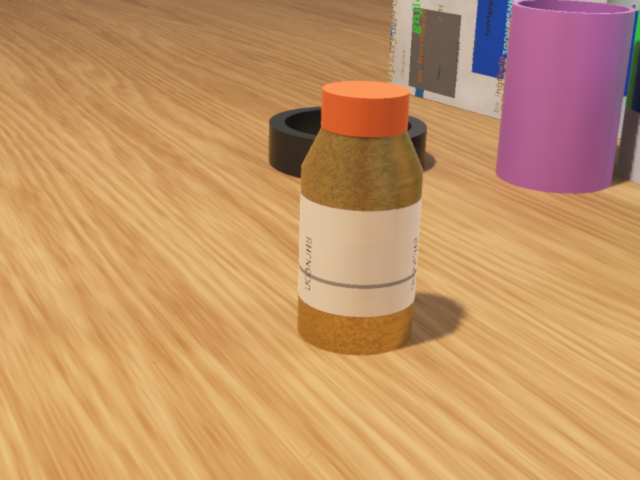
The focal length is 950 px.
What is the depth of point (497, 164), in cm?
55.9
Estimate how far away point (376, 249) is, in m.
0.32
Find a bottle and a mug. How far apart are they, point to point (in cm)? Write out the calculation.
Bottle: at (359, 222), depth ≈ 32.1 cm
Mug: at (563, 94), depth ≈ 51.3 cm
Gap across the image ≈ 13.8 cm
Depth gap = 51.3 - 32.1 = 19.2 cm
Straight-line distance = √(gap across the image² + depth gap²) = √(13.8² + 19.2²) = 23.6 cm
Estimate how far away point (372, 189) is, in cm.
31.7
